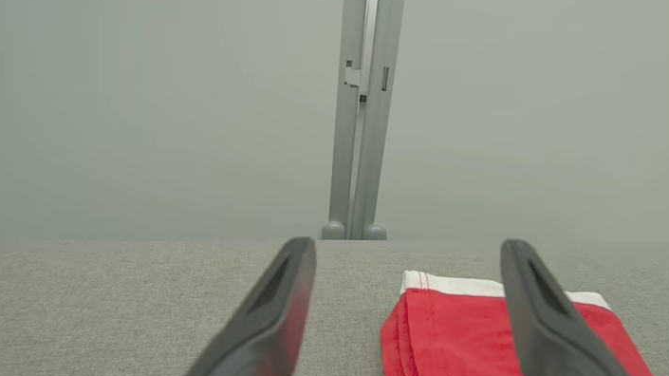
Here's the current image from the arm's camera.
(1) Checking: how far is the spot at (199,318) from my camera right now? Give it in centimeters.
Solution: 32.8
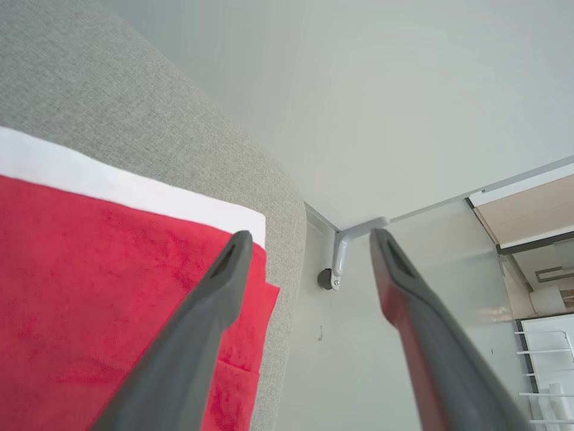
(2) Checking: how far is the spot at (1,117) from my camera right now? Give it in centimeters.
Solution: 16.6
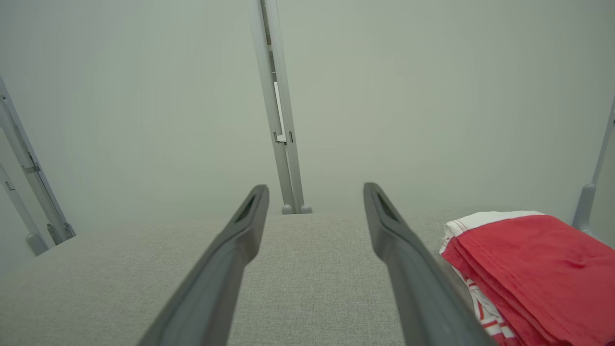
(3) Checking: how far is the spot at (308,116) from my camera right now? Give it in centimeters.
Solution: 74.1
